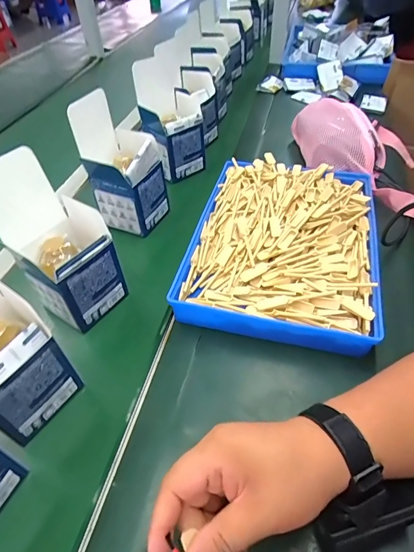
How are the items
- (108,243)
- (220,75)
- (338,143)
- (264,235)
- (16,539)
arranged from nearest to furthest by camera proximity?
1. (16,539)
2. (108,243)
3. (264,235)
4. (338,143)
5. (220,75)

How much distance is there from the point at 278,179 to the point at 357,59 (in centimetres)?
57.2

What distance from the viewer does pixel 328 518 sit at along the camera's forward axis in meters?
0.266

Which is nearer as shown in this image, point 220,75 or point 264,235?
point 264,235

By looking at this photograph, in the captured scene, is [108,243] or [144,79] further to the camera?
[144,79]

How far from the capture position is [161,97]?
0.646 metres

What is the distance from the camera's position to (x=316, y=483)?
24.1cm

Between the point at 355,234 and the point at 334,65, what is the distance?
1.910 ft

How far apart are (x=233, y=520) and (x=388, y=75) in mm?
939

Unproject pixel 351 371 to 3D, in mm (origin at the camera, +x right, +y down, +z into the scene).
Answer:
(156, 103, 390)

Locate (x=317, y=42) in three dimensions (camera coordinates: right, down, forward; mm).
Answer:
(267, -565, 875)

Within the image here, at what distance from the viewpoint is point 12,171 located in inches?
15.22

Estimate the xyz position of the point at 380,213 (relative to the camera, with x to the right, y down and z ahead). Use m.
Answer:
(0.279, -0.101, 0.584)

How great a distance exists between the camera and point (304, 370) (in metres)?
0.390

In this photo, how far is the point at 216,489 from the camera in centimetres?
24.9

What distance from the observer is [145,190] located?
52.1 centimetres

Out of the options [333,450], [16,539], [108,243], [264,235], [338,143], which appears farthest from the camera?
[338,143]

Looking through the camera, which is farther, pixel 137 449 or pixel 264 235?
pixel 264 235

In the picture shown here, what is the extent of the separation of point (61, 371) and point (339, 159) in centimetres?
52.1

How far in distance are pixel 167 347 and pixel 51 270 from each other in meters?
0.157

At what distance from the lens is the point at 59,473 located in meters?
0.341

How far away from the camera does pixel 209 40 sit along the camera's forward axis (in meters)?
0.875

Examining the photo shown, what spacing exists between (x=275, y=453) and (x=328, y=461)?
0.038 meters
